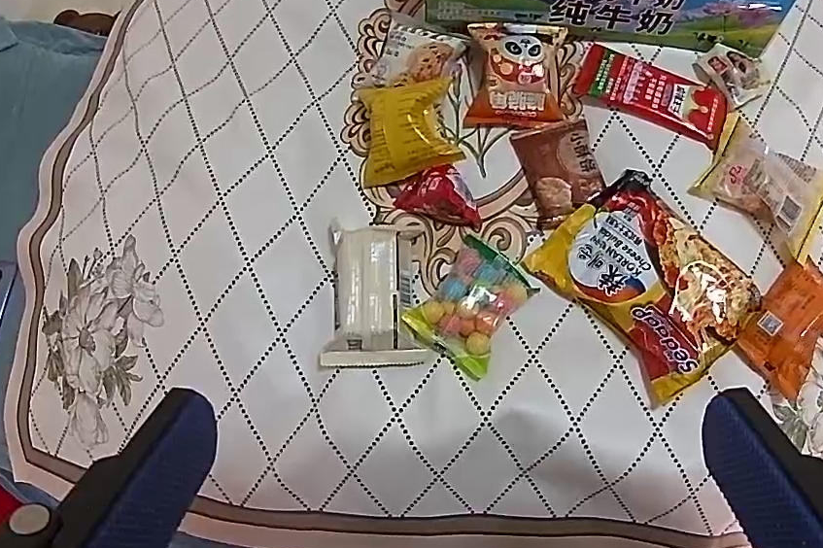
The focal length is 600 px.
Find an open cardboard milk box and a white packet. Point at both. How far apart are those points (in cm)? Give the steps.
Open cardboard milk box: at (608, 1), depth ≈ 45.4 cm
White packet: at (370, 292), depth ≈ 43.9 cm
Gap across the image ≈ 29.9 cm
Depth gap = 45.4 - 43.9 = 1.5 cm
Total distance = √(gap across the image² + depth gap²) = √(29.9² + 1.5²) = 29.9 cm
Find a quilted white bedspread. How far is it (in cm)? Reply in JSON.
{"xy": [220, 103], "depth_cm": 49.9}
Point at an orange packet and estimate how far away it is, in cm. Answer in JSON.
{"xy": [798, 322], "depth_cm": 41.0}
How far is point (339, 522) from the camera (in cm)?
43.2
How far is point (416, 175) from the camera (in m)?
0.477
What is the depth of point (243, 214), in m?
0.468
